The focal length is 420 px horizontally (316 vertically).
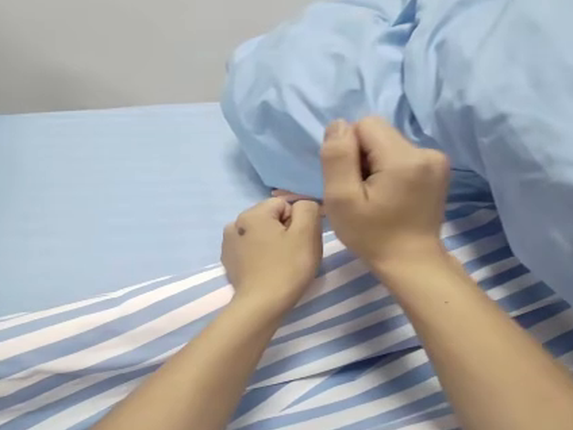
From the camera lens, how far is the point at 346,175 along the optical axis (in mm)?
224

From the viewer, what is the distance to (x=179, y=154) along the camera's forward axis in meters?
0.636

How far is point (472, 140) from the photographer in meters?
0.307

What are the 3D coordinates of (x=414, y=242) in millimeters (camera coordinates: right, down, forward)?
(67, 20, 226)

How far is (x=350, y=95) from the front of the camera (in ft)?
1.310

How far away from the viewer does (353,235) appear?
0.749 feet

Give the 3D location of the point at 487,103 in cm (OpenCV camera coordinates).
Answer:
(12.3, -8.8, 28.5)

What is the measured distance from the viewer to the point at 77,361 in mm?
270

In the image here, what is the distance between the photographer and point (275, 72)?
45.0 cm

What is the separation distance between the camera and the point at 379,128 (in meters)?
0.231

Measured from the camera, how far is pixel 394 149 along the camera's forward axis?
22.0cm
